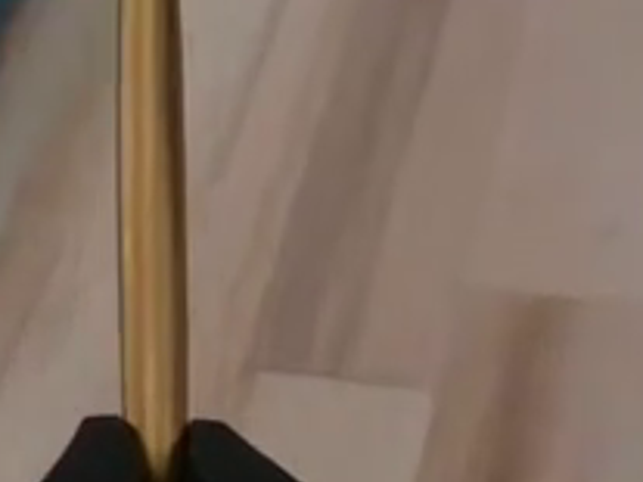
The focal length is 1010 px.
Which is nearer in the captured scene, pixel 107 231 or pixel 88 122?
pixel 107 231

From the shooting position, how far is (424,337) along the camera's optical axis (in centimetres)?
23.4

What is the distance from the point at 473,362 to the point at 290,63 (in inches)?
4.24

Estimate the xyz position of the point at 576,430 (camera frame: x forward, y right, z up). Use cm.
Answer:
(21.4, 4.8, -3.8)

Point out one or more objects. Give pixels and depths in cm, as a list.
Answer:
- slim gold-coloured utensil (150, 107): 10.8 cm

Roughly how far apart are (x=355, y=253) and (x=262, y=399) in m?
0.04

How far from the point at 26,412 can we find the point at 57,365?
0.049 ft

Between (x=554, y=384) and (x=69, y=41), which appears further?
(x=69, y=41)

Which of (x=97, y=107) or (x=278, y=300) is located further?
(x=97, y=107)

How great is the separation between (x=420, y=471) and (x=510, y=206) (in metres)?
0.07

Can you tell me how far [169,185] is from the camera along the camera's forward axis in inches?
4.21

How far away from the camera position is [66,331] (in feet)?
0.86

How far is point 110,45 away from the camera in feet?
1.05

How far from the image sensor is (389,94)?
0.905 feet

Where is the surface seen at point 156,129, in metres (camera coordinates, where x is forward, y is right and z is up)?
(0.108, -0.018, 0.012)

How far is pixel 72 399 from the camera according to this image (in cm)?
25.0

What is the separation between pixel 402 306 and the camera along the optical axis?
239 mm

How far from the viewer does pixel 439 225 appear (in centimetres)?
24.9
